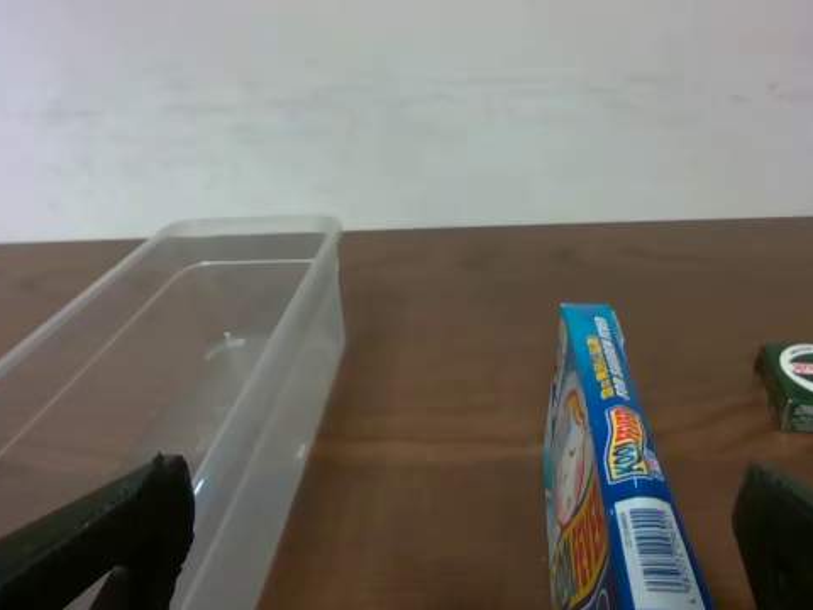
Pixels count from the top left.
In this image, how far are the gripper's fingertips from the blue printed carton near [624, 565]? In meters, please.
0.080
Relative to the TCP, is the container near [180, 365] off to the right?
No.
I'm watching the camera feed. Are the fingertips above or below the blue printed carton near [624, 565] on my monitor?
Above.
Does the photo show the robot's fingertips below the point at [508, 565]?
No.
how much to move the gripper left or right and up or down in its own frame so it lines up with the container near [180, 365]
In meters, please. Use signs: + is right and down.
(-0.200, 0.128)
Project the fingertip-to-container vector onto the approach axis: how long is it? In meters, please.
0.258
